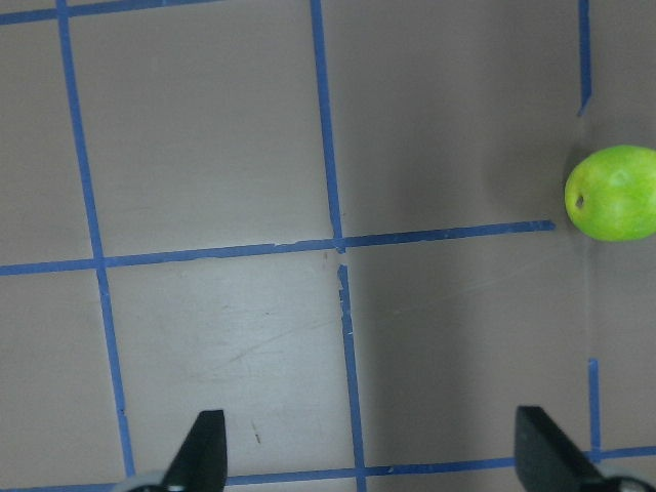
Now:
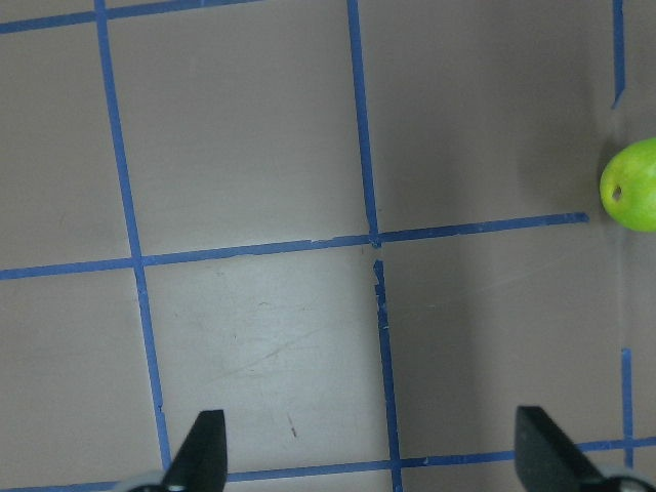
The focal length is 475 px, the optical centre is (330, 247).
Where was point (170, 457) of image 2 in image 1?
[134, 461]
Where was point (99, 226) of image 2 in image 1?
[61, 226]
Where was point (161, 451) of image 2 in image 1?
[124, 455]
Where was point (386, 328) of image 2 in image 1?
[351, 334]
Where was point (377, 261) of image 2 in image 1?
[342, 266]
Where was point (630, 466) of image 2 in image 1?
hidden
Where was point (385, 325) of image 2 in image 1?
[350, 331]
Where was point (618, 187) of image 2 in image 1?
[581, 195]
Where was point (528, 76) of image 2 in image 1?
[495, 81]
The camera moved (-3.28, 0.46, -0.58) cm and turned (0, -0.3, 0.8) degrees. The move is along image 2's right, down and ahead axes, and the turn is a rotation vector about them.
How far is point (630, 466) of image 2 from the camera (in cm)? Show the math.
In image 1: hidden, so can't triangulate
Depth ≈ 48.9 cm
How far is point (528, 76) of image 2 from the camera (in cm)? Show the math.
In image 1: (495, 81)
Lens distortion: small
With the camera's turn undone = (495, 81) rotated by (0, 0.3, -0.8) degrees = (495, 78)
Shift in x = 495 - 528 = -33 px
Pixels from centre = 495 - 330 = 165 px
Depth = (focal length * move right - pixels from centre * move ahead) / shift = (475 * (-3.28) - 165 * (-0.58)) / (-33) = (-1558 - (-95.7)) / (-33) = -1462.3 / (-33) = 44.3 cm
